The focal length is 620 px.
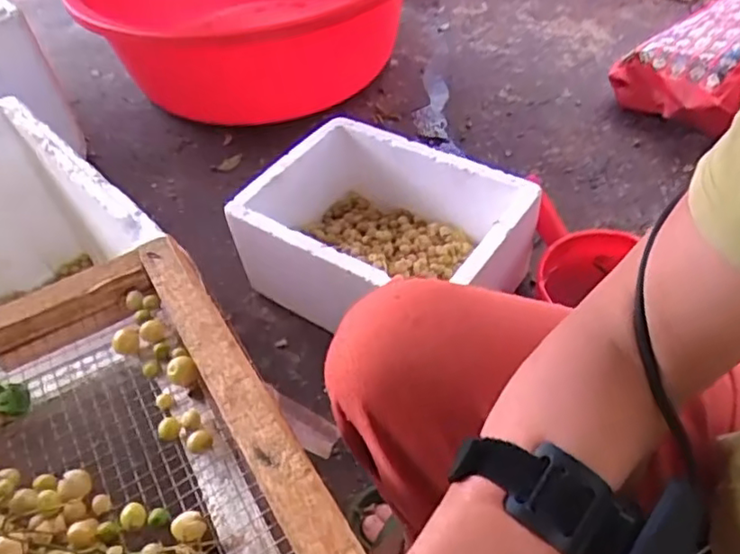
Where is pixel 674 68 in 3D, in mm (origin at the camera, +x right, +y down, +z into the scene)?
(550, -376, 1115)

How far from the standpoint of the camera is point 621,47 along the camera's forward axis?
4.749 feet

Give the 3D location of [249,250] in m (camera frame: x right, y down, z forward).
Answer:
(-0.173, -0.038, 0.888)

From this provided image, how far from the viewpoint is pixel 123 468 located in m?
0.392

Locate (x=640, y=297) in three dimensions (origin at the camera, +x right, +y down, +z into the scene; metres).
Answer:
(0.126, 0.009, 0.287)

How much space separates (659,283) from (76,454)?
36.2cm

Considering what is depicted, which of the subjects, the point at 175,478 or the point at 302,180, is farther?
the point at 302,180

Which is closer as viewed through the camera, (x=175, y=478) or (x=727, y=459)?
(x=727, y=459)

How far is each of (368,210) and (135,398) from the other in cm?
65.9

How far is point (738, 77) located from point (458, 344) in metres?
0.980

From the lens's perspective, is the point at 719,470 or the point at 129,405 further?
the point at 129,405

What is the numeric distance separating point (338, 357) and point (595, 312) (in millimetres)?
149

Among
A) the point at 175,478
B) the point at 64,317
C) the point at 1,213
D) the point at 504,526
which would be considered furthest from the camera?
the point at 1,213

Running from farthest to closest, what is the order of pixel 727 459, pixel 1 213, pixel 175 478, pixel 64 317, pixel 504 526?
pixel 1 213 > pixel 64 317 > pixel 175 478 > pixel 727 459 > pixel 504 526

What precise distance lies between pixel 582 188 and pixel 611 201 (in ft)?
0.182

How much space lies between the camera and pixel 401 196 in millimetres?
1007

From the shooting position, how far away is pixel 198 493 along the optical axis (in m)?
0.372

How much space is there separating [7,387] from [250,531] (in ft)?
0.715

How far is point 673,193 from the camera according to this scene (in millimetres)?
1083

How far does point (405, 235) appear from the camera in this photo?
0.953m

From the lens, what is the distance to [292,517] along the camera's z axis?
0.328m

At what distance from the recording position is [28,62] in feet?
3.560

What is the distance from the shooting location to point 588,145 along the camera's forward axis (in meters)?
1.182
